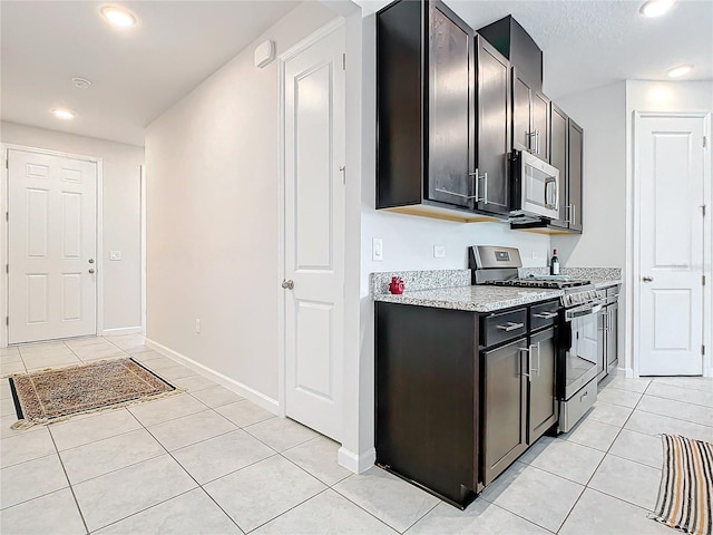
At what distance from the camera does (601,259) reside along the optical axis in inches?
151

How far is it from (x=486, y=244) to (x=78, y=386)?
3.51 m

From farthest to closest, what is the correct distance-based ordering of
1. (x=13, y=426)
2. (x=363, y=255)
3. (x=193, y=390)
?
(x=193, y=390) > (x=13, y=426) > (x=363, y=255)

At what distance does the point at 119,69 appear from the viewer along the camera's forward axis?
339 cm

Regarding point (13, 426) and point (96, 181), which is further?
point (96, 181)

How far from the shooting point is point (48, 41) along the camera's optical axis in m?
2.96

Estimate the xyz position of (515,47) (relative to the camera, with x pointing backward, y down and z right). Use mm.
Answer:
(-2646, -1471, 1062)

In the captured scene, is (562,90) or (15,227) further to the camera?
(15,227)

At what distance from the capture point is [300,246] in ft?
8.14

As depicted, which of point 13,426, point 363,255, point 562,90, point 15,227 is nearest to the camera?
point 363,255

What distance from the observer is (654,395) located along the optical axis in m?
3.12

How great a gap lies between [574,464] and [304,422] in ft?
4.97

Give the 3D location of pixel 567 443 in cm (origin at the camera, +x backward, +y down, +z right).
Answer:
(-229, 101, 122)

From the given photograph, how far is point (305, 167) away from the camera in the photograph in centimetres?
245

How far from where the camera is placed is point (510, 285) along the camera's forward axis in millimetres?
2658

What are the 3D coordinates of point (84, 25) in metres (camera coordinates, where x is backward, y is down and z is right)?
(-2.75, -1.69, -1.90)

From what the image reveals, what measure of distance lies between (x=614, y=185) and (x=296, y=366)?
337 centimetres

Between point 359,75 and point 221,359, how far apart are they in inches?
97.2

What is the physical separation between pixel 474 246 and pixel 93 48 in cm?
327

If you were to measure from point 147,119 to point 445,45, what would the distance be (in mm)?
3875

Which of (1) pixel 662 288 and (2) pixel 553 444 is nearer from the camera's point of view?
(2) pixel 553 444

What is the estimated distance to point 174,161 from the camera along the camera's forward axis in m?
4.05

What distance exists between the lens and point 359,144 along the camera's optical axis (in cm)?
197
